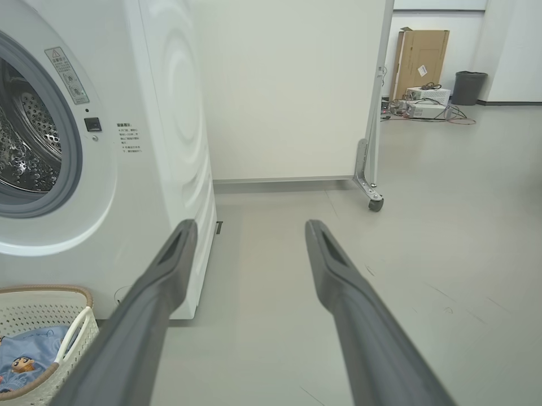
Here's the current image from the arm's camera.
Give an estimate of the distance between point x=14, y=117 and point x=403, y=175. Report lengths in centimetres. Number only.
143
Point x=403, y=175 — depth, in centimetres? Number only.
137
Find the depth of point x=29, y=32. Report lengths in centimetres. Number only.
32
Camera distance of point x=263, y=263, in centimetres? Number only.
80
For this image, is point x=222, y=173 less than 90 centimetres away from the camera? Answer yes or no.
No
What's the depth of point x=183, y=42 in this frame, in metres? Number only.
0.55
